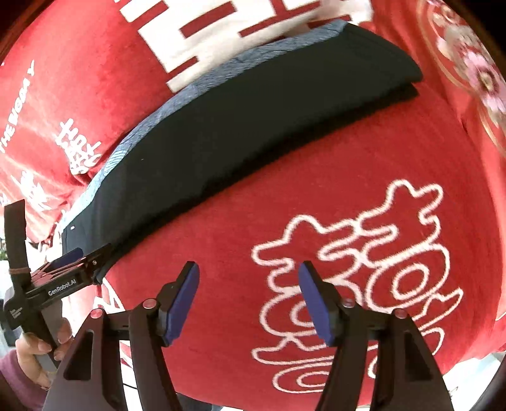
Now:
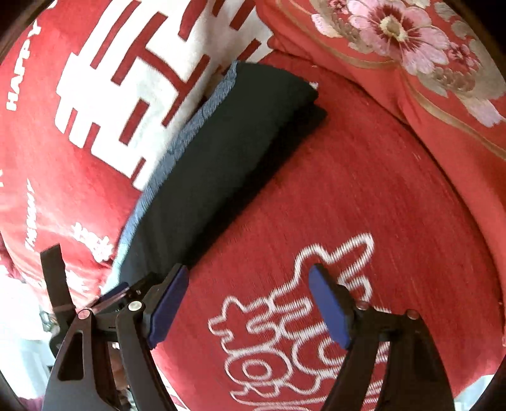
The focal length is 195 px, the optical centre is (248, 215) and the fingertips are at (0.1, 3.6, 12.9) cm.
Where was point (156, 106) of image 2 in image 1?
[243, 16]
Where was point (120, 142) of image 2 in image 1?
[180, 32]
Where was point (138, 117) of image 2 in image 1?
[216, 16]
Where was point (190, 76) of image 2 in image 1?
[295, 8]
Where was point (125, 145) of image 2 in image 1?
[183, 37]
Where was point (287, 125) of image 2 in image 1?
[395, 89]
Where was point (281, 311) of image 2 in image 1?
[367, 235]
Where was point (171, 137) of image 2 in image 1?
[243, 48]
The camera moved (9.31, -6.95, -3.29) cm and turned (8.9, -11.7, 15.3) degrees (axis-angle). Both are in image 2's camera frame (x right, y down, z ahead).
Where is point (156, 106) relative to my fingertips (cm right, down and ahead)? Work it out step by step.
Match in image 1: (243, 16)
Lens distortion: large, but it has little effect on this depth
Corrected for the turn = (243, 16) rotated by (-8.9, 11.7, -15.3) degrees = (239, 73)
Parallax in x = 239 − 156 = 83 px
Pixels from centre = 239 − 248 = -9 px
Depth = (focal length × move right − pixels from centre × move ahead) ÷ parallax = (195 × 9.31 − (-9) × (-3.29)) ÷ 83 = (1815.45 − 29.61) ÷ 83 = 1785.84 ÷ 83 = 21.5 cm
Right of the camera ≈ -12.6 cm
Down from the camera ≈ -14.9 cm
Offset = (right, down, depth) − fingertips = (-12.6, -14.9, 21.5) − (0.1, 3.6, 12.9) = (-12.7, -18.5, 8.6) cm
Between the fingers? no
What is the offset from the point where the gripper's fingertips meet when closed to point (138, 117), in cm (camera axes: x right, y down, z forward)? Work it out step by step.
Match in image 1: (216, 16)
Lens distortion: large, but it has little effect on this depth
Corrected for the turn = (216, 16) rotated by (-8.9, 11.7, -15.3) degrees = (217, 82)
Parallax in x = 217 − 138 = 79 px
Pixels from centre = 217 − 248 = -31 px
Depth = (focal length × move right − pixels from centre × move ahead) ÷ parallax = (195 × 9.31 − (-31) × (-3.29)) ÷ 79 = (1815.45 − 101.99) ÷ 79 = 1713.46 ÷ 79 = 21.7 cm
Right of the camera ≈ -15.6 cm
Down from the camera ≈ -13.8 cm
Offset = (right, down, depth) − fingertips = (-15.6, -13.8, 21.7) − (0.1, 3.6, 12.9) = (-15.7, -17.4, 8.8) cm
Between the fingers? no
